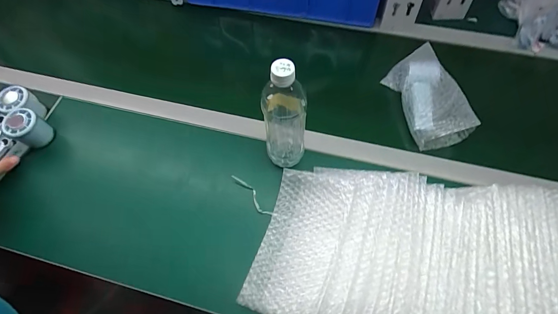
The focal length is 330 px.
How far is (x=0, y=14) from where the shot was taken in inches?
44.33

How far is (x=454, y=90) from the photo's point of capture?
0.585 m

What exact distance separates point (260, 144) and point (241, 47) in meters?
0.536

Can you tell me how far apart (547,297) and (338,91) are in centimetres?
68.5

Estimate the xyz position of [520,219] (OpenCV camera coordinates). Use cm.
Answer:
(32.5, 8.4, 44.0)

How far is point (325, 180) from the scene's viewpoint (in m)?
0.512

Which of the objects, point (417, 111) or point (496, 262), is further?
point (417, 111)

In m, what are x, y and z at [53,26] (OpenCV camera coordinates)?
(-0.775, -0.449, 1.122)

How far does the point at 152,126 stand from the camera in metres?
0.668

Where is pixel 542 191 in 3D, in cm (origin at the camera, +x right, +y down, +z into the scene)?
(36.7, 4.8, 45.6)

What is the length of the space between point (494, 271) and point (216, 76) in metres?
1.031

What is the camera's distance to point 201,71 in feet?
3.831

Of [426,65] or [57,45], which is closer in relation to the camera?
[426,65]

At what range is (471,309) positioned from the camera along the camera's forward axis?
39.9cm

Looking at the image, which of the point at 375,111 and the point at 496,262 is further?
the point at 375,111

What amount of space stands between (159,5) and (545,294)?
3.150 ft

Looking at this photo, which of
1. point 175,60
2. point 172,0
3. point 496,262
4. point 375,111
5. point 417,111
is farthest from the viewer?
point 175,60

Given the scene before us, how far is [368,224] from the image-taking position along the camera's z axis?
0.470 metres

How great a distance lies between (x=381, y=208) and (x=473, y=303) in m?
0.157

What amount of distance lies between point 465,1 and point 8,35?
1.487 meters

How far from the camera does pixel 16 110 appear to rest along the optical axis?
0.585 m

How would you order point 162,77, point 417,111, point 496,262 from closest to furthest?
point 496,262
point 417,111
point 162,77

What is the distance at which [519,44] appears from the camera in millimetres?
679
